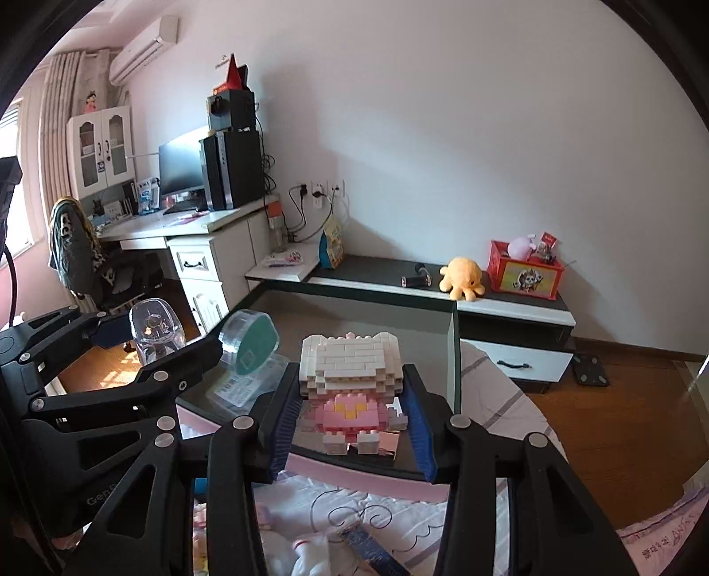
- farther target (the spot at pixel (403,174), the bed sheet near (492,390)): The spot at pixel (403,174)
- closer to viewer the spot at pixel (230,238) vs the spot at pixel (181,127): The spot at pixel (230,238)
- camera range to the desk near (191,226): 93 cm
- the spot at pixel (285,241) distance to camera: 136 cm
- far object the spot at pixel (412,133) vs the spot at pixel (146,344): The spot at pixel (412,133)
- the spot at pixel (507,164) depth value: 93 cm
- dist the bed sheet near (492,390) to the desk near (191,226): 111 cm
